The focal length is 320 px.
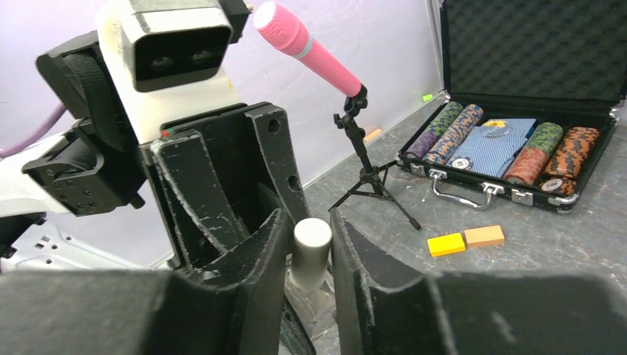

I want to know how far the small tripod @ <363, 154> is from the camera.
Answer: 556 mm.
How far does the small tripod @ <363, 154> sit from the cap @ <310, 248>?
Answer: 446 mm.
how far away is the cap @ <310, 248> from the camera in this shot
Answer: 124 mm.
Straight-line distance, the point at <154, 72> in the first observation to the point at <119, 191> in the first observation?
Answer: 147 mm.
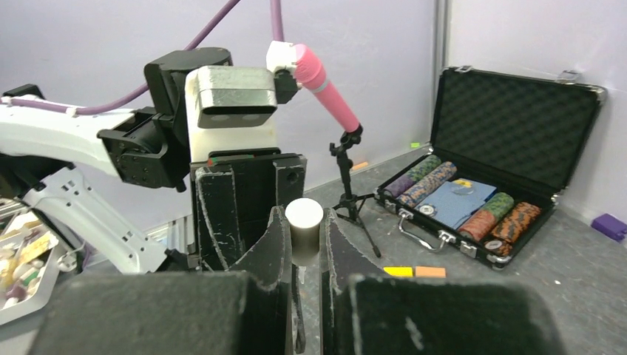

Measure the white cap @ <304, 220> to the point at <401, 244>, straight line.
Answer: 556 mm.
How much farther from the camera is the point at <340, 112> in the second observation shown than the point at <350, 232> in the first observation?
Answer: 439 mm.
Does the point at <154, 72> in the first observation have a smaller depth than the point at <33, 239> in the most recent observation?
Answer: Yes.
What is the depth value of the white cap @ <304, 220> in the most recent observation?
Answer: 123 mm.
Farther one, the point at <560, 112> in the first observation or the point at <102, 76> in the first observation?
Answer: The point at <560, 112> in the first observation.
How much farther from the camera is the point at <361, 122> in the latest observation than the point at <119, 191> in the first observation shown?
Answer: 634 mm.
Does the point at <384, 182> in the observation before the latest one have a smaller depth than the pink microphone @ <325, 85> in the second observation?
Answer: No.
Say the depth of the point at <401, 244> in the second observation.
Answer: 636 mm.
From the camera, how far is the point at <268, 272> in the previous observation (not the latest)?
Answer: 85 mm.
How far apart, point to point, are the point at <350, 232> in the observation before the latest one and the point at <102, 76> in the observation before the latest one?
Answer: 180 mm.
